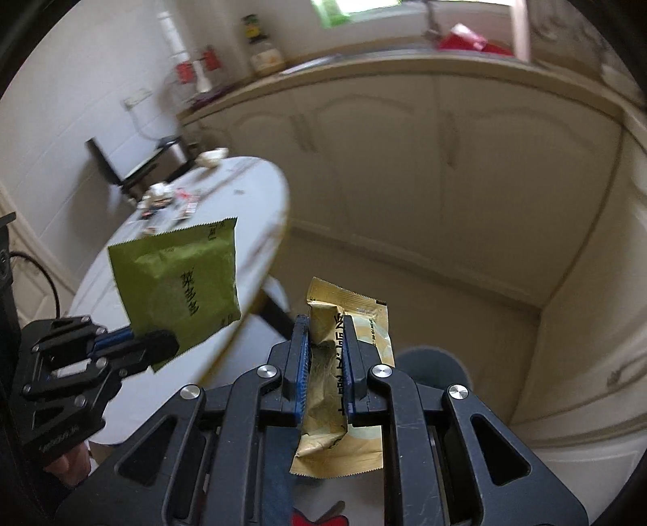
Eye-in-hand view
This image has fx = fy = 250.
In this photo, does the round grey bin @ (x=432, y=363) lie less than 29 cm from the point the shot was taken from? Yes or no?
no
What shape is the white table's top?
The tabletop has a rounded, oval-looking shape.
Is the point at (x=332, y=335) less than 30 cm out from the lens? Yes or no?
yes
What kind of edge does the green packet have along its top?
A crimped, serrated edge
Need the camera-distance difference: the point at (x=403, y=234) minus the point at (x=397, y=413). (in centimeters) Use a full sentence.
The point at (x=403, y=234) is more remote from the camera than the point at (x=397, y=413) by 74.9 cm.
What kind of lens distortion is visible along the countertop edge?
The countertop edge looks curved, as it would through a wide-angle or fisheye lens.
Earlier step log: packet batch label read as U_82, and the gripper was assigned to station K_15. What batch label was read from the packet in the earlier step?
The packet batch label was read as U_82.
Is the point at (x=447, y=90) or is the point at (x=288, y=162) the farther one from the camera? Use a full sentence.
Depth comparison of the point at (x=447, y=90) and the point at (x=288, y=162): the farther is the point at (x=288, y=162).
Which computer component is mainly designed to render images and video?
The graphics processing unit (GPU)
